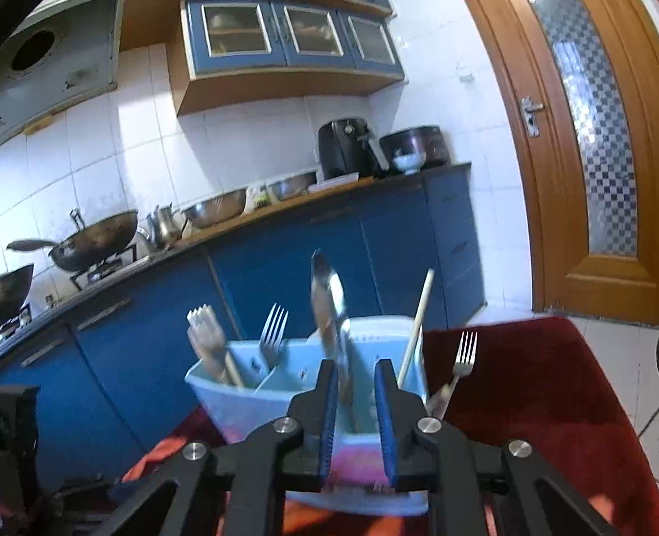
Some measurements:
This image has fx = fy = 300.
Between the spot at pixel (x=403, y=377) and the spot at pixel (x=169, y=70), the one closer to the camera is the spot at pixel (x=403, y=377).
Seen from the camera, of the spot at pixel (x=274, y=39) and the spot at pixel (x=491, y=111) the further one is the spot at pixel (x=491, y=111).
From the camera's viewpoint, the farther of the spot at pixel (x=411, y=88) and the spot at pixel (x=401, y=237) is the spot at pixel (x=411, y=88).
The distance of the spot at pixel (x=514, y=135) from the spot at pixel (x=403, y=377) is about 136 centimetres.
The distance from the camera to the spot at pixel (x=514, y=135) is 108 centimetres.
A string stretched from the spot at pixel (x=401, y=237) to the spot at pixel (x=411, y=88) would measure 95 centimetres.
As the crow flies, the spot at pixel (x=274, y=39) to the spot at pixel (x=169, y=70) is 47 centimetres.
